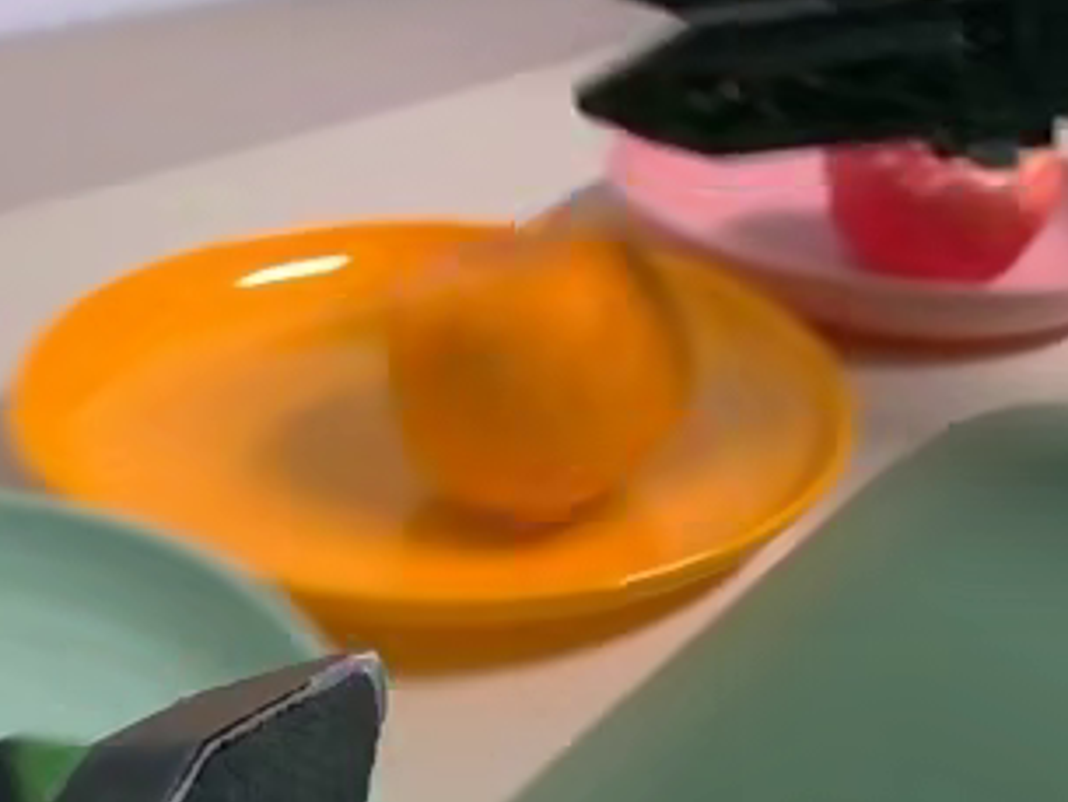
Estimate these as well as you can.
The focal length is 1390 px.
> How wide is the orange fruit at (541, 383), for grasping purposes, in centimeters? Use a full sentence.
In reality, the orange fruit at (541, 383) is 6.2 cm wide.
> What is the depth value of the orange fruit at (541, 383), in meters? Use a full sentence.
Relative to the camera, the orange fruit at (541, 383) sits at a depth of 0.283 m.
